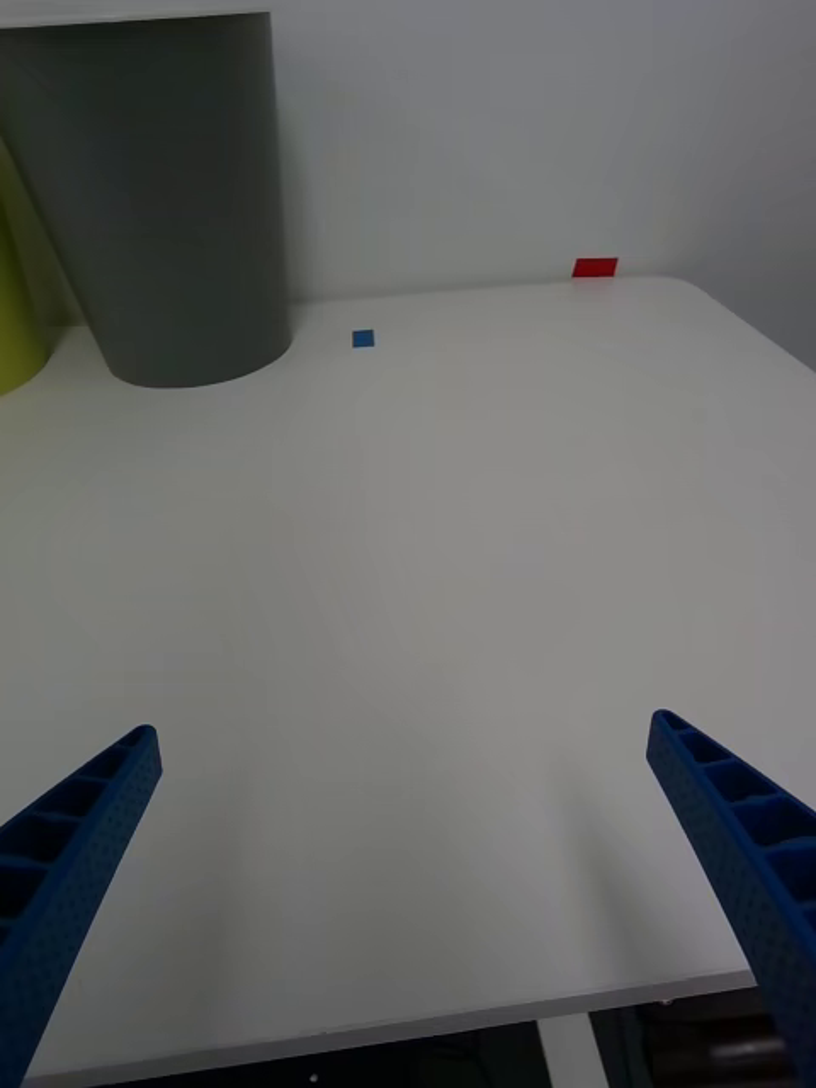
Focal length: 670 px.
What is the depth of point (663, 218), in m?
0.595
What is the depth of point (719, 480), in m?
0.379
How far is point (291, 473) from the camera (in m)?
0.402
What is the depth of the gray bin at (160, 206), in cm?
43.5
